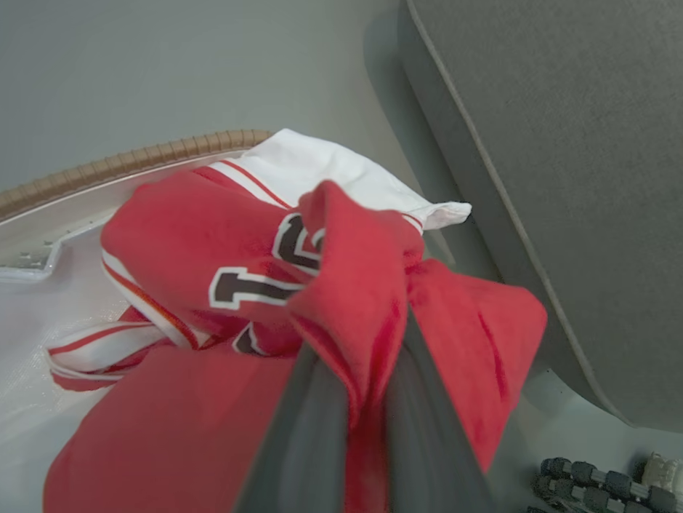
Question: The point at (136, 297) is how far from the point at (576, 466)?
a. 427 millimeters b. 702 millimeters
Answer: a

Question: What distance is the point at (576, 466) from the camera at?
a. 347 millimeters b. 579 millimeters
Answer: a

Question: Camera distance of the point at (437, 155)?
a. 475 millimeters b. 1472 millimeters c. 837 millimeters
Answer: a

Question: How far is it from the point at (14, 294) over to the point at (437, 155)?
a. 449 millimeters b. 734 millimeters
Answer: a

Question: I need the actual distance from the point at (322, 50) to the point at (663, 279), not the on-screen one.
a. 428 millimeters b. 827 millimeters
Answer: a

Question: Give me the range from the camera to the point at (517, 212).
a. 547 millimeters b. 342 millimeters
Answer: b

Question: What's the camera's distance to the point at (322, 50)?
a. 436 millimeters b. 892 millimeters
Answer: a

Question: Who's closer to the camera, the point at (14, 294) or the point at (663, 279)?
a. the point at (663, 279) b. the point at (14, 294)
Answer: b

